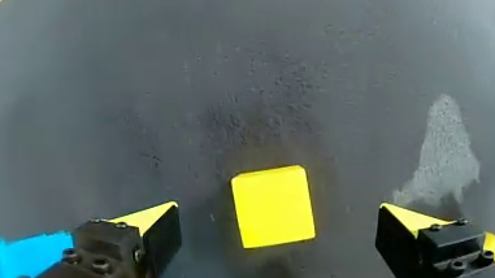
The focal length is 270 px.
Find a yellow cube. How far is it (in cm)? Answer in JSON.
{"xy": [272, 199], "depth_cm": 10.6}
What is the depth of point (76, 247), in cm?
6.3
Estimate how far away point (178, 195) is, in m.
0.13
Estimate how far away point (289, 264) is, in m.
0.13
